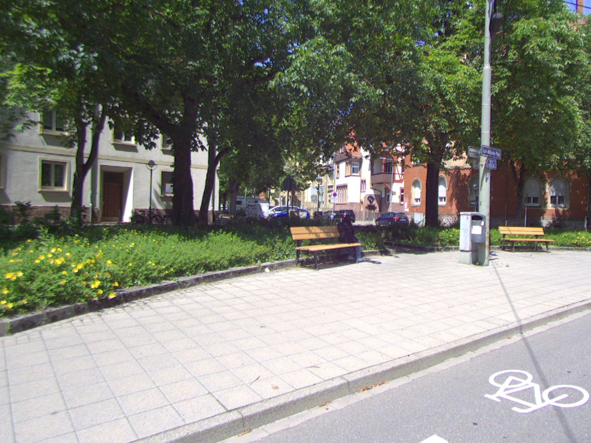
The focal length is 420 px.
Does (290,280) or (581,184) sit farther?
(581,184)

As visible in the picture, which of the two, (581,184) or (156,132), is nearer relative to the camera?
(156,132)

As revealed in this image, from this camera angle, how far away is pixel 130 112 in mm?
11514

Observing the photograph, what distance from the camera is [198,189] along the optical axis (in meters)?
29.6

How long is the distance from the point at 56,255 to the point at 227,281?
2469 mm

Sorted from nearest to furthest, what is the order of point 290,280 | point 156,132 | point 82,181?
1. point 290,280
2. point 156,132
3. point 82,181

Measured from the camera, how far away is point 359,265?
9273 millimetres

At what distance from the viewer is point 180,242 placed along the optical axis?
26.8 feet

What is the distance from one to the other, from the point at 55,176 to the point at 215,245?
20752 millimetres

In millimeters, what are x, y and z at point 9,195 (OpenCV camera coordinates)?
(-14662, -1284, 22574)

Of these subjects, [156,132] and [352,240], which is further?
[156,132]

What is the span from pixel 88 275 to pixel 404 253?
28.8 ft

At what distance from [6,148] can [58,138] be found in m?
3.26

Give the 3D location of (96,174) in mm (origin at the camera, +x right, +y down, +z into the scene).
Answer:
(-11736, -2687, 25623)

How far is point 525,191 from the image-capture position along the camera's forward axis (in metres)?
34.4

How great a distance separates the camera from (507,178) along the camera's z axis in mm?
34540

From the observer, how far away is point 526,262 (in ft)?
36.4

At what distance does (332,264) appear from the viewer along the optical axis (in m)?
9.33

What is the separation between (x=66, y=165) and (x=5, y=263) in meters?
22.4

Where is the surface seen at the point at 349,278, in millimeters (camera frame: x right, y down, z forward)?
(997, 1010, 7713)

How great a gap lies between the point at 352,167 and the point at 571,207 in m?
31.1

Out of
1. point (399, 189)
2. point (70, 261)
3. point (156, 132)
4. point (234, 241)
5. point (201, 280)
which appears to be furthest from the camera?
point (399, 189)

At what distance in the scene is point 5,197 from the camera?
2244 centimetres
